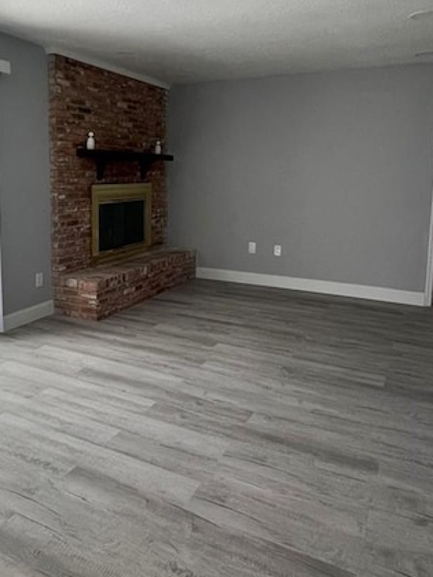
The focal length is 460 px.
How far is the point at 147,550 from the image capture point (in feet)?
5.92

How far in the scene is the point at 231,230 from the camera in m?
5.93

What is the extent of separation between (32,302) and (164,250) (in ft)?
6.87

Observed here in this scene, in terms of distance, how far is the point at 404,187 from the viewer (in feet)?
16.7

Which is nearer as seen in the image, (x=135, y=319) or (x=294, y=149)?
(x=135, y=319)

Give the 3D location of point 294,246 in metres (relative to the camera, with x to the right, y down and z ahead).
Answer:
(0.92, -0.57, 5.69)

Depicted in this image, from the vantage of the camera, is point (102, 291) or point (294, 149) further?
point (294, 149)

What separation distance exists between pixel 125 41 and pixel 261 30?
1.19m

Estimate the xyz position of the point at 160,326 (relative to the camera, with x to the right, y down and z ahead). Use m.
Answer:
(-0.54, 0.30, 4.22)

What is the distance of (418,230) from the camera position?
16.8 ft

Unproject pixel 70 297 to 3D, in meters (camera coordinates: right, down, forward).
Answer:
(-1.44, 0.05, 4.41)

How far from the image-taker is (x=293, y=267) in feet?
18.8

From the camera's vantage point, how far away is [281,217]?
568 cm

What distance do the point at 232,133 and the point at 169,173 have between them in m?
1.01

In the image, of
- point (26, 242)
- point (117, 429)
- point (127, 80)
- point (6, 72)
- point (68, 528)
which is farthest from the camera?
point (127, 80)

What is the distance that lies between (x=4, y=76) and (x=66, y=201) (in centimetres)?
129

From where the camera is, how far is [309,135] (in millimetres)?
5328

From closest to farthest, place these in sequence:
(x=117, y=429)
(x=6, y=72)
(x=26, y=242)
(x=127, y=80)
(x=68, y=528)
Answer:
(x=68, y=528), (x=117, y=429), (x=6, y=72), (x=26, y=242), (x=127, y=80)

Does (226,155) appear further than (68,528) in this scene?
Yes

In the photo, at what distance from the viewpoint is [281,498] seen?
2.12m

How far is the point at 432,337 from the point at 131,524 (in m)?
3.18

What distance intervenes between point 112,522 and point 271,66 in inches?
179

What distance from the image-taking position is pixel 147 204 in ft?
18.8
